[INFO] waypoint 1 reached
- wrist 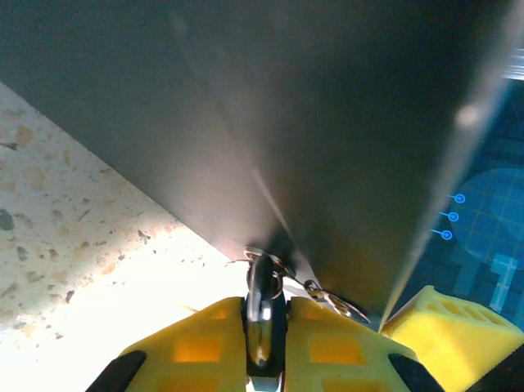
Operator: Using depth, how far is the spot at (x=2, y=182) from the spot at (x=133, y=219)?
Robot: The distance is about 3.7 cm.
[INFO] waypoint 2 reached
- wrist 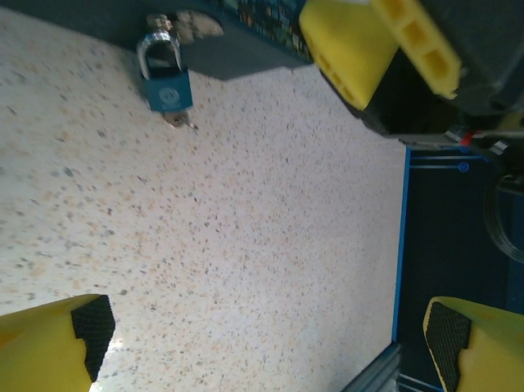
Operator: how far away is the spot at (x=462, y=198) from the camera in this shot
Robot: I'd say 60.4 cm.
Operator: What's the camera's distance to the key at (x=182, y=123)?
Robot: Close to 20.5 cm.
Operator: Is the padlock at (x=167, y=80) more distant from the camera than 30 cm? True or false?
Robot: False.
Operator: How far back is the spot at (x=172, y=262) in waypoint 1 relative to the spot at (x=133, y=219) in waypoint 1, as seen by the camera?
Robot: Around 2.3 cm deeper.
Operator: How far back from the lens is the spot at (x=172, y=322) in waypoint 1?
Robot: I'd say 13.2 cm.
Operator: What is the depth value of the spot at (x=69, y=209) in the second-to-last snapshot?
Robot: The spot at (x=69, y=209) in the second-to-last snapshot sits about 7.7 cm away.
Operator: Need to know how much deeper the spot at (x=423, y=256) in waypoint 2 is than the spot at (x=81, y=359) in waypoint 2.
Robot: The gap is 55.7 cm.
